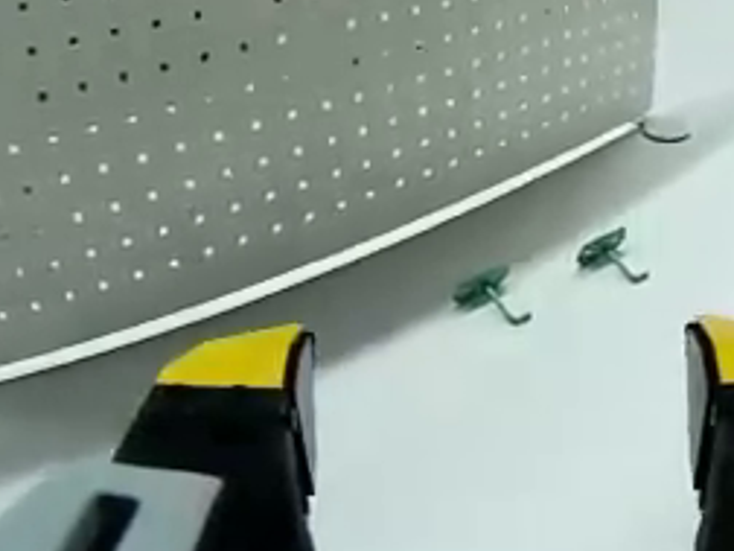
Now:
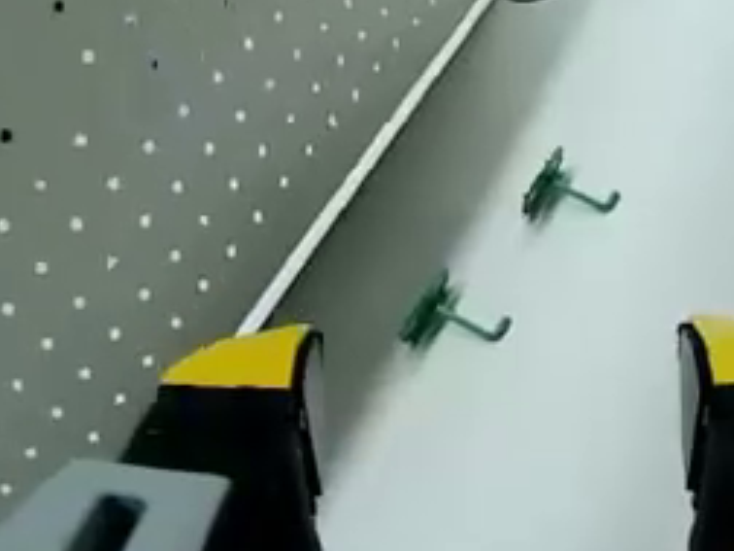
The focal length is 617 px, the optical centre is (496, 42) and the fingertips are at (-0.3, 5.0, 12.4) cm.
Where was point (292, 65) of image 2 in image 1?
[443, 108]
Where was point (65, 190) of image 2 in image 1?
[226, 111]
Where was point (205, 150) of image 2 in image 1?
[360, 130]
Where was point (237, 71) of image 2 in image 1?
[404, 91]
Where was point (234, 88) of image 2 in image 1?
[397, 102]
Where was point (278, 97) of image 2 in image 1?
[423, 123]
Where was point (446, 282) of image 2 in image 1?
[503, 275]
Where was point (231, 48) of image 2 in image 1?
[408, 75]
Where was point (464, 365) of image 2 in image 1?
[488, 329]
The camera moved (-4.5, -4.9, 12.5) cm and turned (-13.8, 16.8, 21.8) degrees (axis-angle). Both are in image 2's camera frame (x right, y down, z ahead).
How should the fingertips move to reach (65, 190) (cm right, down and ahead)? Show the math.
In image 1: (226, 111)
Lens distortion: too large to triangulate
Depth by eye: about 20.3 cm
Right of the camera: about -17.7 cm
Down from the camera: about 6.1 cm
From the fingertips = (right, down, depth) - fingertips = (-17.7, 6.1, 20.3) - (-0.3, 5.0, 12.4) = (-17.4, 1.1, 7.9) cm
If I closed now, would that point be between the fingertips? no
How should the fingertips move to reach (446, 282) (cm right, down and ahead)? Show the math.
In image 1: (503, 275)
Lens distortion: small
Without the rotation = (503, 275) rotated by (13.8, -16.8, -21.8) degrees = (383, 137)
Disparity in y = 137 - 282 = -145 px
Pixels from centre = 137 - 42 = 95 px
Depth = (focal length * move down - pixels from centre * move ahead) / disparity = (617 * (-4.9) - 95 * 12.5) / (-145) = (-3023.3 - 1187.5) / (-145) = -4210.8 / (-145) = 29.0 cm
Right of the camera: about -2.5 cm
Down from the camera: about 11.9 cm
From the fingertips = (right, down, depth) - fingertips = (-2.5, 11.9, 29.0) - (-0.3, 5.0, 12.4) = (-2.2, 6.9, 16.6) cm
If I closed now, would that point be between the fingertips? no
